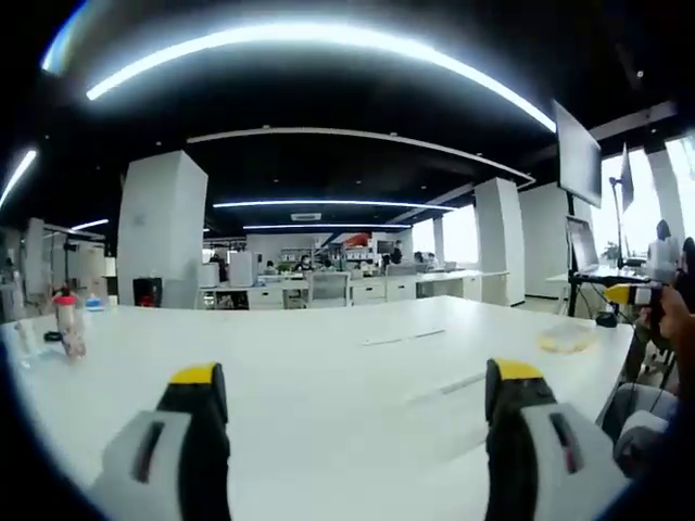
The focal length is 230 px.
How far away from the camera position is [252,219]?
5.44 meters

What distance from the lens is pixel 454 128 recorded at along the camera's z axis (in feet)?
8.43

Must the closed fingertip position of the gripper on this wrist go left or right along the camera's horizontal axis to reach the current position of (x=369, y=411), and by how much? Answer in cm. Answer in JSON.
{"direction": "right", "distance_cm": 3.0}

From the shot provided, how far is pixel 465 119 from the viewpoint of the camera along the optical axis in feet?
7.63

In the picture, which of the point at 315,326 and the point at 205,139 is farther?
the point at 205,139

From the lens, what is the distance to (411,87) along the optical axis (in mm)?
1862

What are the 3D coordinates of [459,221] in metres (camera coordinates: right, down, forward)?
(3.054, -1.051, 5.907)

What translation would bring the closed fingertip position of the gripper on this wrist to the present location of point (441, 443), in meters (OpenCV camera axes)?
(0.114, 0.179, 0.074)

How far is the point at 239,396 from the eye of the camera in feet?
1.03

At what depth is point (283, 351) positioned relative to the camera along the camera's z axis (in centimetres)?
56.7

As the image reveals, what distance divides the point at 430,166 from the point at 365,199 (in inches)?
76.32

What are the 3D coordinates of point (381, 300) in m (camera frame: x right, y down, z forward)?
(0.345, 0.477, 2.613)

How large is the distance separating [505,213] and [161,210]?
18.748 feet

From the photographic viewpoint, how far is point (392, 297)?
2.65m

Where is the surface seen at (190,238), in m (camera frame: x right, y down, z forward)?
(-2.295, -0.296, 2.651)

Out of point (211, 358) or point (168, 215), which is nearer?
point (211, 358)

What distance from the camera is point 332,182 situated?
439.9 cm

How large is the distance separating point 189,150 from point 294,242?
343.5 cm

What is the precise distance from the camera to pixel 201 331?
67.8 centimetres

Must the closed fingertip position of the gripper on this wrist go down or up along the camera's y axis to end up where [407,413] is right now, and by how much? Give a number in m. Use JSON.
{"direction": "down", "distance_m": 0.183}

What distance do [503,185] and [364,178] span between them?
9.636ft

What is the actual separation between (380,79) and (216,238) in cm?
548.4

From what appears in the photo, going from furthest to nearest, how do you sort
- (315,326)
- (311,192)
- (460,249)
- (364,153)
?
(460,249) > (311,192) > (364,153) > (315,326)

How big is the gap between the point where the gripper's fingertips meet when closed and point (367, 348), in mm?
498

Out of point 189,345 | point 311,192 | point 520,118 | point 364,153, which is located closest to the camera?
point 189,345

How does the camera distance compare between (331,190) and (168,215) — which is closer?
(168,215)

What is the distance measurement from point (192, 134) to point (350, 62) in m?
2.13
